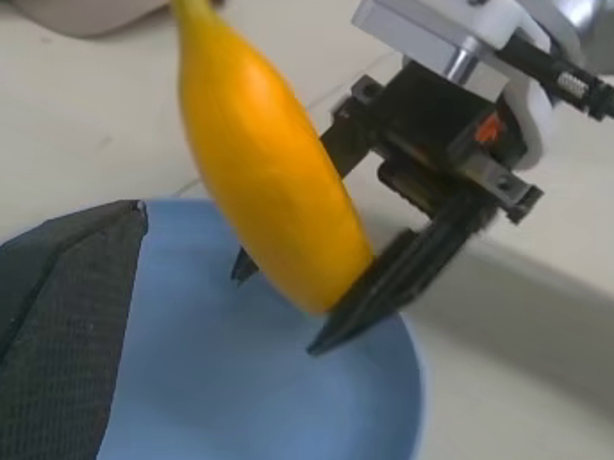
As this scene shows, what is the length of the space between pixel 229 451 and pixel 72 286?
0.193m

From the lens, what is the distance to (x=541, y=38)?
0.703 ft

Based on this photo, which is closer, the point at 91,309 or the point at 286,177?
the point at 91,309

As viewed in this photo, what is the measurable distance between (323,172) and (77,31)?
0.372 meters

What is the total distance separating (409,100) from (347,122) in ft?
0.107

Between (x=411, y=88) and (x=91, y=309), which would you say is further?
(x=411, y=88)

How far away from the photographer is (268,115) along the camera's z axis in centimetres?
18.7

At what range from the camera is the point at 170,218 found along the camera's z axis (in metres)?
0.330

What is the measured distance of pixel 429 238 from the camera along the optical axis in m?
0.223

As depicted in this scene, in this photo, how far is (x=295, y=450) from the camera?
259mm

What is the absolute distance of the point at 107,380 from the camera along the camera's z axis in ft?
0.288

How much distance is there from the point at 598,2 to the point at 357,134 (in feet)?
0.319

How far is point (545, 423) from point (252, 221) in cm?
15.5

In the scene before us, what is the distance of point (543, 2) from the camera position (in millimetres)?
238

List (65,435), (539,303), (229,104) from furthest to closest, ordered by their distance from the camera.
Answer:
(539,303), (229,104), (65,435)

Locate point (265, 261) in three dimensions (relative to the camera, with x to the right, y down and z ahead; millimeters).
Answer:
(-12, 9, 216)

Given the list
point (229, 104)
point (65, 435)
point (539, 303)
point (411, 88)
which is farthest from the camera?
point (539, 303)

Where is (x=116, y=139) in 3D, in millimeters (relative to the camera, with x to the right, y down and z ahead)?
(-109, -53, 408)

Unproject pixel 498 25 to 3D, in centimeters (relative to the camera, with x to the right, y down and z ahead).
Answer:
(5.5, -5.8, 19.6)

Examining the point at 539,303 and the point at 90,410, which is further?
the point at 539,303

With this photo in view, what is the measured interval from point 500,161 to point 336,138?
65 mm

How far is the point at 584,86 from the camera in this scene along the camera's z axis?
0.202m

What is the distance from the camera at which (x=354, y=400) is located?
0.274 m
